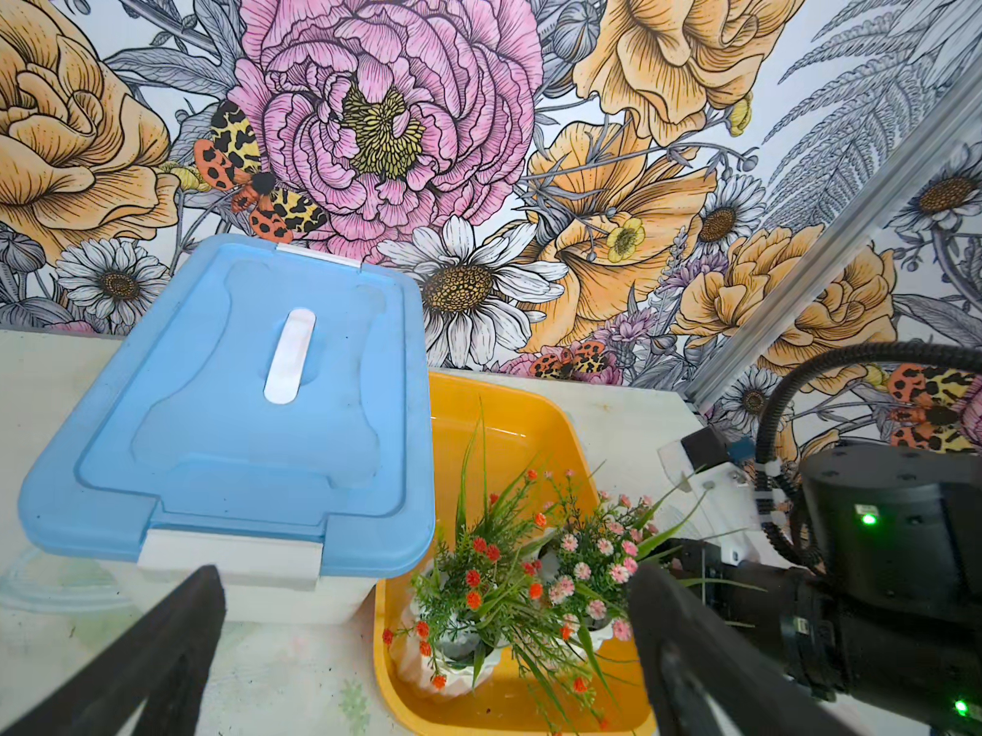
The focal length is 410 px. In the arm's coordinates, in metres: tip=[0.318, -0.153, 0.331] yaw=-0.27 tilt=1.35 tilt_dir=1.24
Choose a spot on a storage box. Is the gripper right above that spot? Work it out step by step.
Storage box: at (242, 448)
Spot straight below the gripper: (346, 732)
Gap right in the image: about -0.090 m
Gap up in the image: about 0.133 m
Image right, in the arm's axes = (cos(yaw), sin(yaw)) = (cos(-0.27), sin(-0.27)) = (0.964, -0.267)
Image up, in the arm's axes = (-sin(yaw), cos(yaw)) = (0.267, 0.964)
Move = gap right * image right + gap up * image up = -0.090 * (0.964, -0.267) + 0.133 * (0.267, 0.964) = (-0.051, 0.152) m
Target = tip + move = (0.318, -0.153) + (-0.051, 0.152) = (0.267, -0.001) m
Distance to move = sqrt((-0.051)^2 + 0.152^2) = 0.160 m
Lined up (within 0.02 m)? 0.160 >= 0.02, so no
